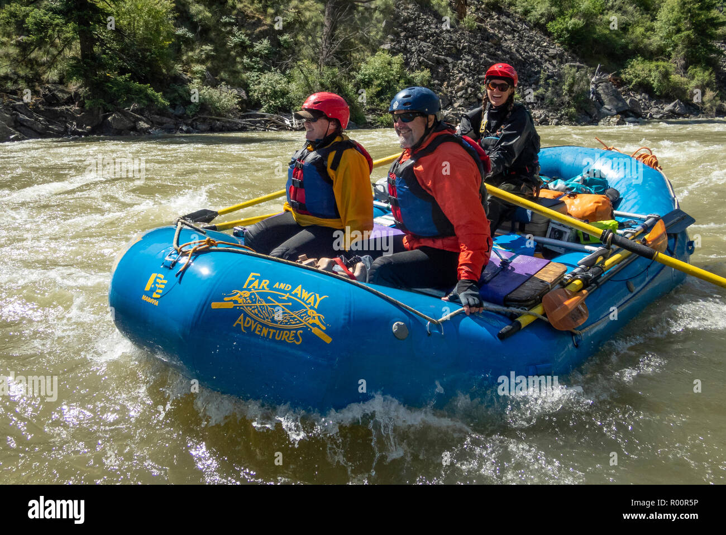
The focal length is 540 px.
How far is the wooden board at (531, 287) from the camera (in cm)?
315.0
